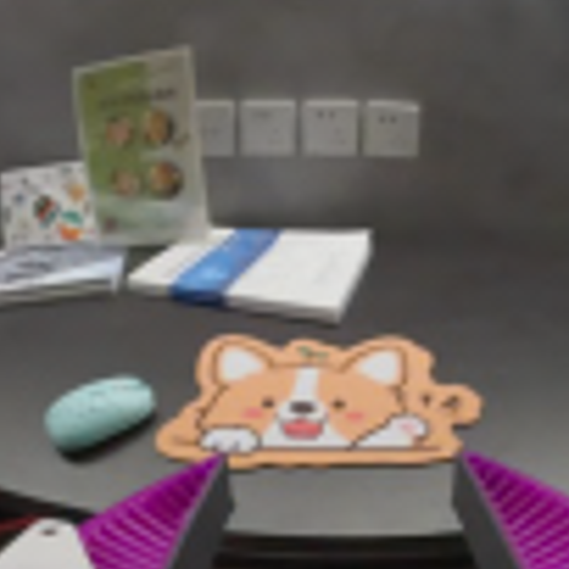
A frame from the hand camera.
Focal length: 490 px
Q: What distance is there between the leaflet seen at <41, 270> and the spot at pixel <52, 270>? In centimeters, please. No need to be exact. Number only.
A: 2
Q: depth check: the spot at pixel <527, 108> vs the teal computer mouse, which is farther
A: spot at pixel <527, 108>
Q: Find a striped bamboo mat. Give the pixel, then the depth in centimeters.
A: no striped bamboo mat visible
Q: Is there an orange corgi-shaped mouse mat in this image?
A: yes
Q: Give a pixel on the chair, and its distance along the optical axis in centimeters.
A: can't see any chair
